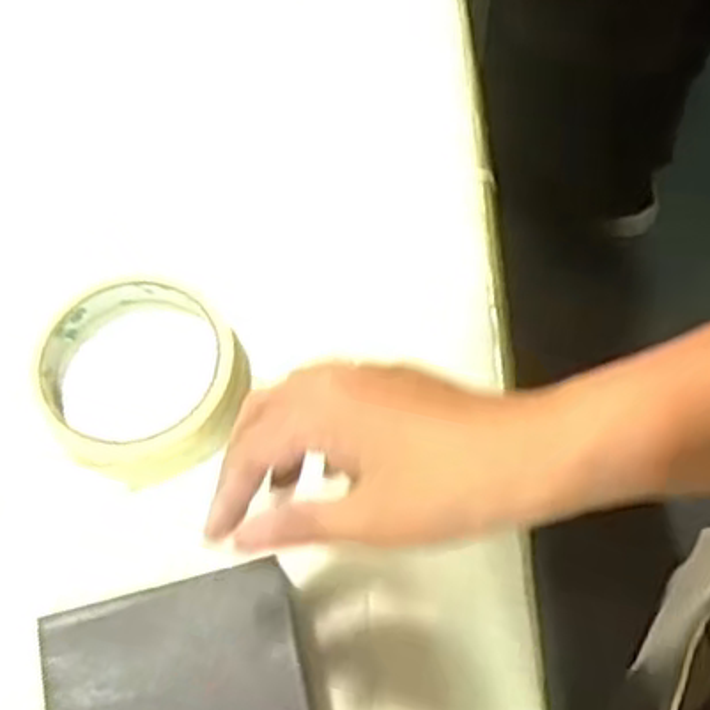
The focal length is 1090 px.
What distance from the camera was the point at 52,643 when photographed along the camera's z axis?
431 millimetres

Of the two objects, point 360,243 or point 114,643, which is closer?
point 114,643

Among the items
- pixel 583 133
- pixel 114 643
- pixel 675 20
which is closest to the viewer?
pixel 114 643

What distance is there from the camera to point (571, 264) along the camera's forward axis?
134.3 centimetres

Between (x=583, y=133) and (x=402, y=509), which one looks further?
(x=583, y=133)

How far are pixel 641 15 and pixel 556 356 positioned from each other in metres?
0.53

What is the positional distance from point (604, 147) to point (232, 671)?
87.6cm

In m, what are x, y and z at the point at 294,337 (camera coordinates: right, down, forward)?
(-0.041, -0.012, 0.741)

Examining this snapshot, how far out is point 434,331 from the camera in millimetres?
751

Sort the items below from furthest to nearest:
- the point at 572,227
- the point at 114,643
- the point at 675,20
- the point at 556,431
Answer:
1. the point at 572,227
2. the point at 675,20
3. the point at 114,643
4. the point at 556,431

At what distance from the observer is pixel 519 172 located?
121.4cm

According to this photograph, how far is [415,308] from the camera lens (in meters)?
0.74

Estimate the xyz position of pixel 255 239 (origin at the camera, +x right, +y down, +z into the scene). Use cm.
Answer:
(-6.6, -7.6, 72.7)

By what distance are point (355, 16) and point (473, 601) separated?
0.37 metres

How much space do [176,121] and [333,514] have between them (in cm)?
39.8

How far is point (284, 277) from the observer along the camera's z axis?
734 millimetres

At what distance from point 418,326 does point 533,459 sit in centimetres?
40.0

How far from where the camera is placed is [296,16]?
662 millimetres

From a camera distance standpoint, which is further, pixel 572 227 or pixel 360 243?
pixel 572 227

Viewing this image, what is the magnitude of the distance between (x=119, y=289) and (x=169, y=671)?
7.14 inches

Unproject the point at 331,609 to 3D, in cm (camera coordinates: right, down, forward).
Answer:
(-0.9, 10.5, 45.3)

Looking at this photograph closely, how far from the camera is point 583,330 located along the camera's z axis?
4.466 feet

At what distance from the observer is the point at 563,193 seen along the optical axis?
1.26 metres
